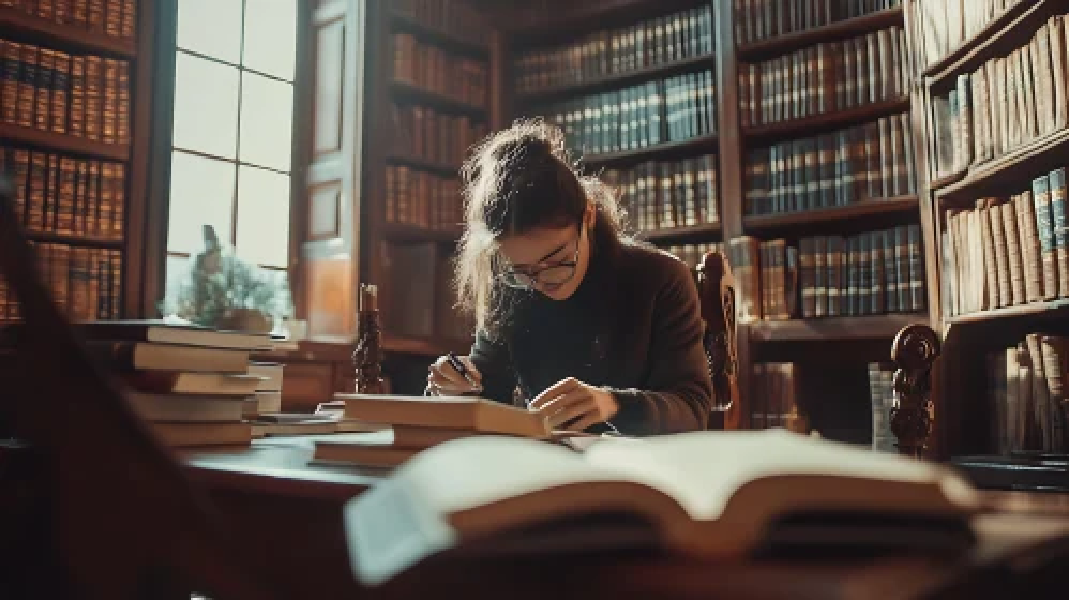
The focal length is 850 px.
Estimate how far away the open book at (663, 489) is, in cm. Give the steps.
Endpoints: (344, 529), (962, 477)
Real size: about 32.3 cm
Size in the image = sqrt((962 - 344)^2 + (529 - 477)^2) = 620 px
Distance = focal length * real size / size in the image = 850 * 32.3 / 620 = 44.3 cm
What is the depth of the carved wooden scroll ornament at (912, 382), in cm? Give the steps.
Endpoints: (919, 323), (904, 454)
Real size: about 20.0 cm
Size in the image = sqrt((919 - 904)^2 + (454 - 323)^2) = 132 px
Distance = focal length * real size / size in the image = 850 * 20.0 / 132 = 128.8 cm
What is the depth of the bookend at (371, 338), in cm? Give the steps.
Endpoints: (363, 283), (370, 394)
Real size: about 21.9 cm
Size in the image = sqrt((370 - 363)^2 + (394 - 283)^2) = 111 px
Distance = focal length * real size / size in the image = 850 * 21.9 / 111 = 167.7 cm
